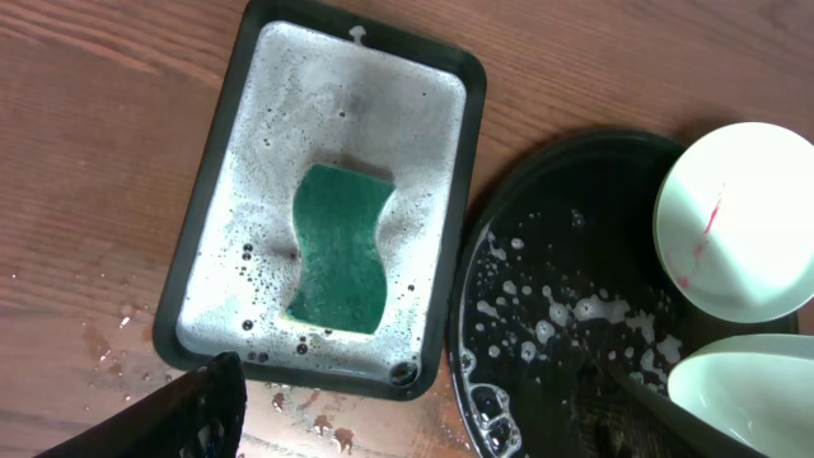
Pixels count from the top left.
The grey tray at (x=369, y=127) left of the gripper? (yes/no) yes
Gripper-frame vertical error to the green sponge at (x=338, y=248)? 6.8 cm down
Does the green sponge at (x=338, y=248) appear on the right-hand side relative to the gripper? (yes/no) no
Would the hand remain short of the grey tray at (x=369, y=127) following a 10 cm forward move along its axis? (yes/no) yes
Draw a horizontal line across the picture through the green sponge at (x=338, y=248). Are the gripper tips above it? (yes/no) no
